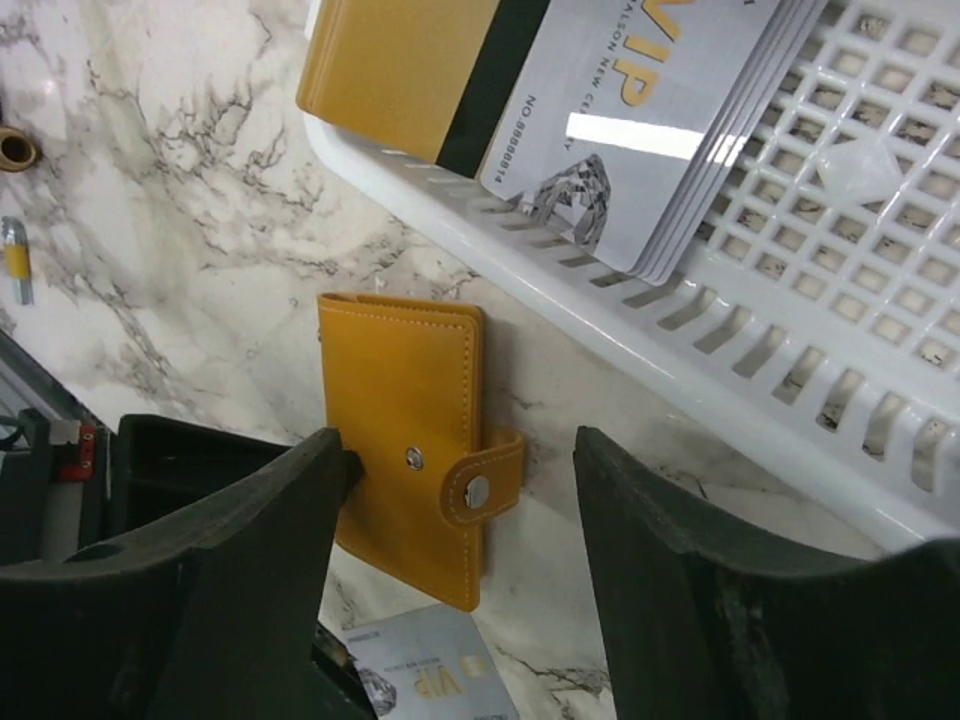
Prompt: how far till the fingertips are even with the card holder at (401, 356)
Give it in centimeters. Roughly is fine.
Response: 5 centimeters

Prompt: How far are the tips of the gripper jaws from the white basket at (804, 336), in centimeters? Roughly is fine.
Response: 9 centimeters

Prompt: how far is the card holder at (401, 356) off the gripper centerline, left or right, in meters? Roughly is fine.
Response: Left 0.02 meters

